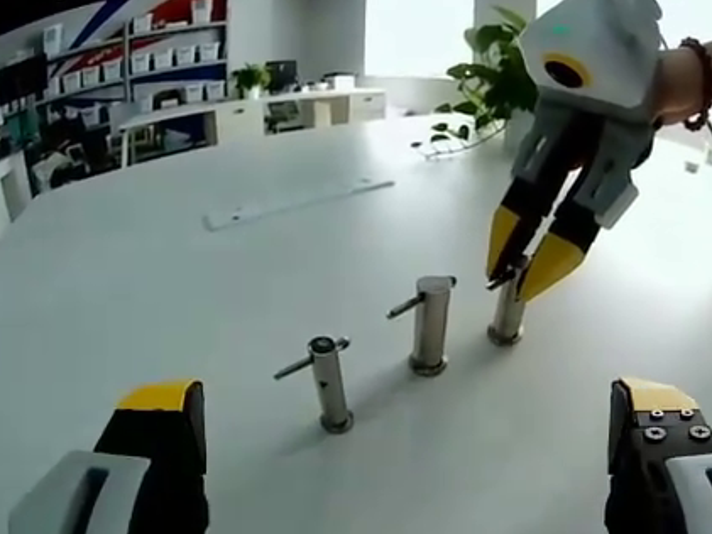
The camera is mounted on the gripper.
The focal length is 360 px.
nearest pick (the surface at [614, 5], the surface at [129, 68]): the surface at [614, 5]
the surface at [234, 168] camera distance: 681 millimetres
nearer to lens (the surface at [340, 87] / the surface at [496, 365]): the surface at [496, 365]
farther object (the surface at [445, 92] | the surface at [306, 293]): the surface at [445, 92]
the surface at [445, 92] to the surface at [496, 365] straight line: 3326 millimetres
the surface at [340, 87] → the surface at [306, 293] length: 3709 millimetres
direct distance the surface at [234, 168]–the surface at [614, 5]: 693 millimetres
